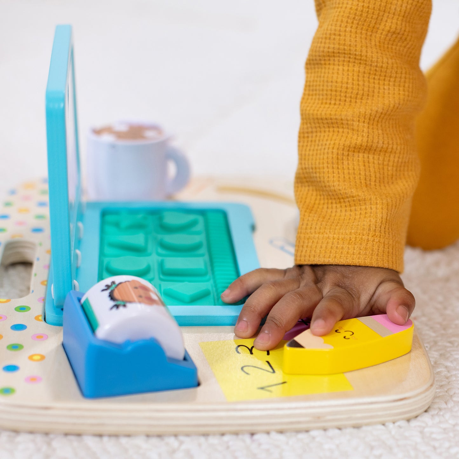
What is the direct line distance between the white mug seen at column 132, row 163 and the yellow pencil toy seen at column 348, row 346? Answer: 29 centimeters
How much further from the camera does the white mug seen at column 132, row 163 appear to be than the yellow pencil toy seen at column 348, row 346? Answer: 21 centimeters
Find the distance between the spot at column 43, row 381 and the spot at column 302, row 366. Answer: 15 centimeters
